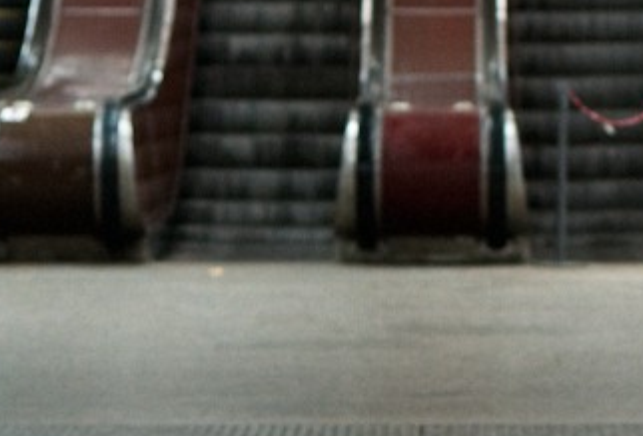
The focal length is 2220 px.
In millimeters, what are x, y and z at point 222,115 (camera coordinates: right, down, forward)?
(-656, -683, 14746)

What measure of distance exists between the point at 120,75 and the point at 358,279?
2.62 meters

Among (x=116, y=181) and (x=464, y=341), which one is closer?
(x=464, y=341)

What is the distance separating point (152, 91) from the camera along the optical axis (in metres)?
13.5

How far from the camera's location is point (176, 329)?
10.2 m

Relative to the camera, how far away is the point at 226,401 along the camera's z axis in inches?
328

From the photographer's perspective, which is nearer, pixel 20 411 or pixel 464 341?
pixel 20 411

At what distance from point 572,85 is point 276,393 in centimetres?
682

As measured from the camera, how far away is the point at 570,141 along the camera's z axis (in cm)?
1451

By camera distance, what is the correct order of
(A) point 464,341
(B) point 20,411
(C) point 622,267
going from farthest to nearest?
(C) point 622,267, (A) point 464,341, (B) point 20,411

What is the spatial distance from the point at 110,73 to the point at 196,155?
95 cm

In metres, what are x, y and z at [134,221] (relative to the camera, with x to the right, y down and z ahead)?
(-1.07, 0.02, 12.77)

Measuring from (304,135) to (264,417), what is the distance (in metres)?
6.63

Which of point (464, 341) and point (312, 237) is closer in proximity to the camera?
point (464, 341)

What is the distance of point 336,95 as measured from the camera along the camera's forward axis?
1483 cm

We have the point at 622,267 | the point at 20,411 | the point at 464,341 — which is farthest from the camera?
the point at 622,267

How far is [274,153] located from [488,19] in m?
1.64

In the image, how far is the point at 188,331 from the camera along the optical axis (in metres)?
10.1

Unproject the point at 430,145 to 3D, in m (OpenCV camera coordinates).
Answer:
(0.62, -0.42, 12.71)

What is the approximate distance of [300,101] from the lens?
1484 centimetres

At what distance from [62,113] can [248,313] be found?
8.78ft

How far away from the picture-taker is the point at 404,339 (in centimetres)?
988

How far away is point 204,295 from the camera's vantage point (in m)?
11.3
